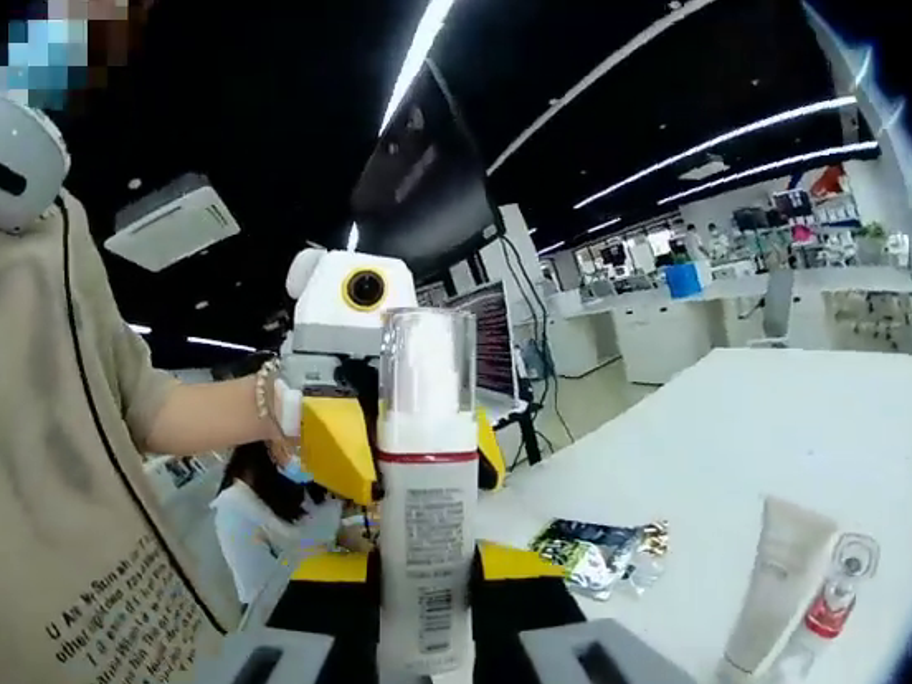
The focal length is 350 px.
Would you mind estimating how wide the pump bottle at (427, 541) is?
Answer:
0.027 m
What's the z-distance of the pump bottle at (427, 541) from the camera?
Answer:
0.092 m
